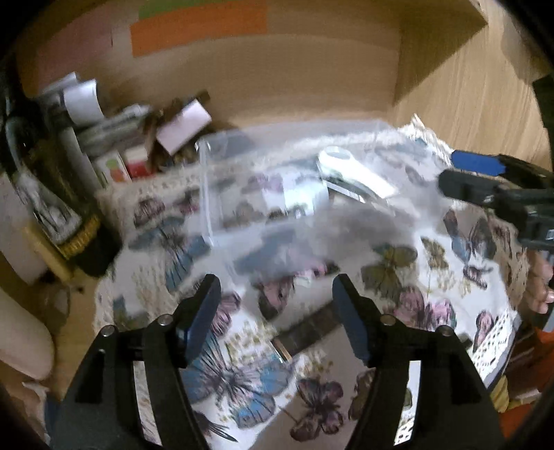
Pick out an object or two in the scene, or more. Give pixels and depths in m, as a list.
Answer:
- butterfly cloth (433, 277): 0.171 m

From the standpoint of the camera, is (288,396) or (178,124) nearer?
(288,396)

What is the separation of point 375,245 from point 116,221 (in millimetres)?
307

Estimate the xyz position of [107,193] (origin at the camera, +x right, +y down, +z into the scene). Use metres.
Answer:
(-0.197, -0.036, 0.189)

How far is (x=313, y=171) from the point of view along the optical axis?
0.292 meters

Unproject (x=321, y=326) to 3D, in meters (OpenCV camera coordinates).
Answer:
(0.033, 0.075, 0.142)

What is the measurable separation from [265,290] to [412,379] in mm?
150

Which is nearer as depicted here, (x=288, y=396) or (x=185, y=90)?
(x=288, y=396)

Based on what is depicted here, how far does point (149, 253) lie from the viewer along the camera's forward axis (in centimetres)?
19.1

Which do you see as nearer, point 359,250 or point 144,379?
point 144,379

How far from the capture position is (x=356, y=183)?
24.1 cm

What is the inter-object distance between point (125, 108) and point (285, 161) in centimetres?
26.3

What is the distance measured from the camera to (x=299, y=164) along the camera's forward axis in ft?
0.994

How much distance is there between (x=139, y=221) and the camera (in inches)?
8.76

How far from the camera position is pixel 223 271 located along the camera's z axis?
18.3 cm

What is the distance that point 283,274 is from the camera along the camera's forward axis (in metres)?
0.178

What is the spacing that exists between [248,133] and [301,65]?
0.192 meters

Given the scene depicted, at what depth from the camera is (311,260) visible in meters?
0.174
